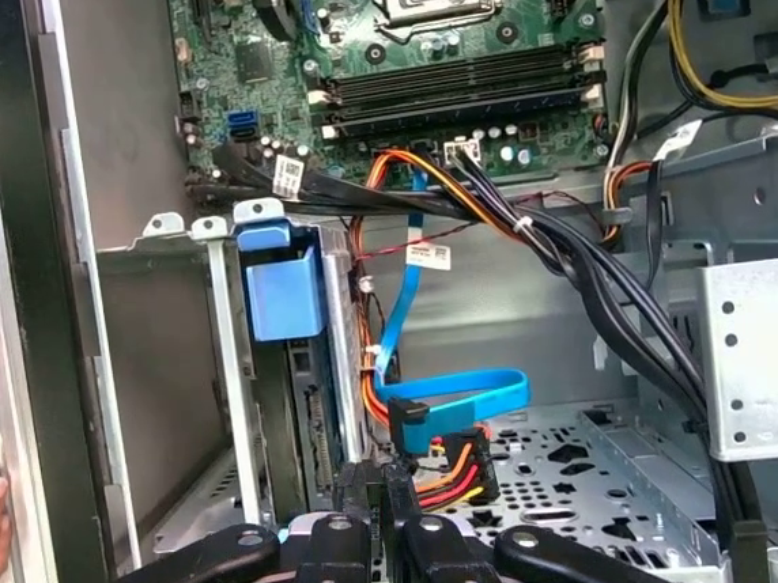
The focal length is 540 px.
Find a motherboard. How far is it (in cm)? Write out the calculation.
Pixel: (332, 55)
Edges: (177, 64), (602, 58)
Apparent span = sqrt((602 - 177)**2 + (64 - 58)**2) = 425 px
Actual span ~ 23.9 cm
Distance = focal length * actual span / apparent span = 540 * 23.9 / 425 = 30.4 cm
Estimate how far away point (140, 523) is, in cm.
21.9
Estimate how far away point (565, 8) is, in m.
0.290
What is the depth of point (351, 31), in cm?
31.1
